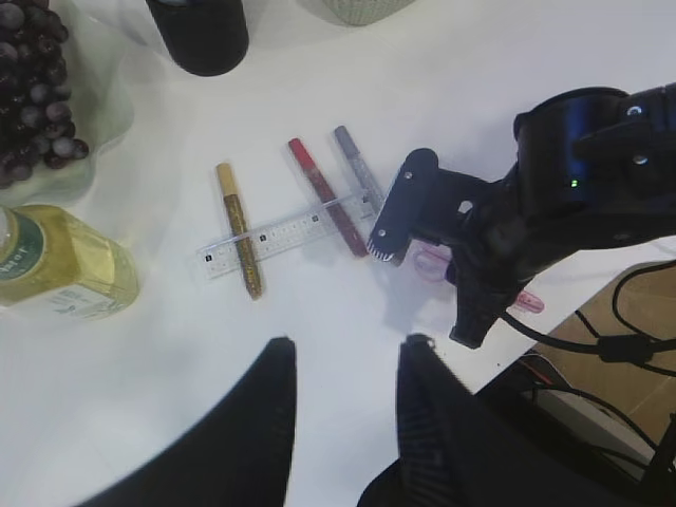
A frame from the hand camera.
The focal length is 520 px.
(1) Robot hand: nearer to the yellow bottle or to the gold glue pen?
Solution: the yellow bottle
